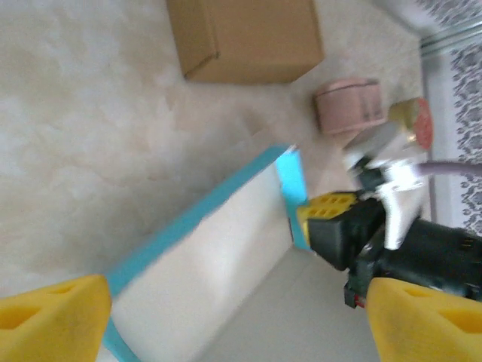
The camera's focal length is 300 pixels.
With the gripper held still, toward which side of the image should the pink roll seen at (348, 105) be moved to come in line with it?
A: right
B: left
B
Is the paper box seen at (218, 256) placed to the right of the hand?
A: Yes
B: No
B
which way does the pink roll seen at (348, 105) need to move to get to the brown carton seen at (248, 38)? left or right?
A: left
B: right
A
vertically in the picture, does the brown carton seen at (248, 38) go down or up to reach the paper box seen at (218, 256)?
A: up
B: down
B
